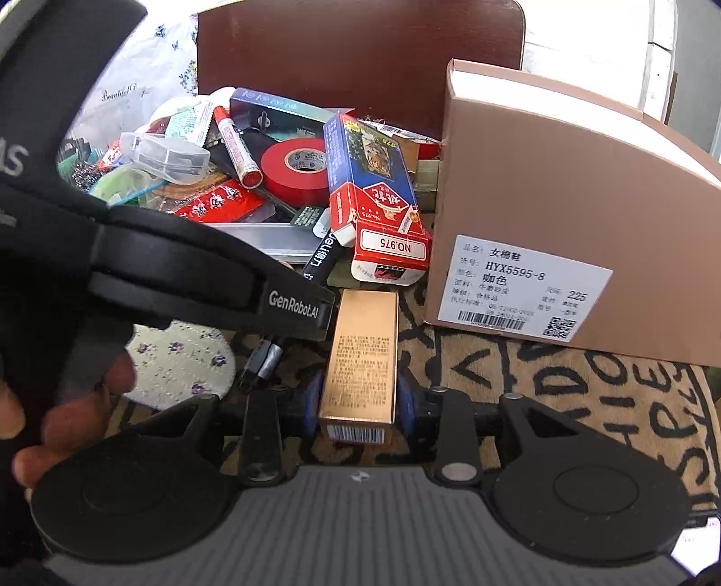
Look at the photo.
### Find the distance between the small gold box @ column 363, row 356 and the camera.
Approximately 129 millimetres.

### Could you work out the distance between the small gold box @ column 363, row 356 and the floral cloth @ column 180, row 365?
roughly 112 millimetres

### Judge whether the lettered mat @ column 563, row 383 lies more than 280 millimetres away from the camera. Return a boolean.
False

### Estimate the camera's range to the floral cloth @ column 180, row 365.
I'd say 168 millimetres.

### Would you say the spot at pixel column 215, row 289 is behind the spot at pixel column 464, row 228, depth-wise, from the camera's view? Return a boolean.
False

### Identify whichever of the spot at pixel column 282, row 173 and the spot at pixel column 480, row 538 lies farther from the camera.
My answer is the spot at pixel column 282, row 173.

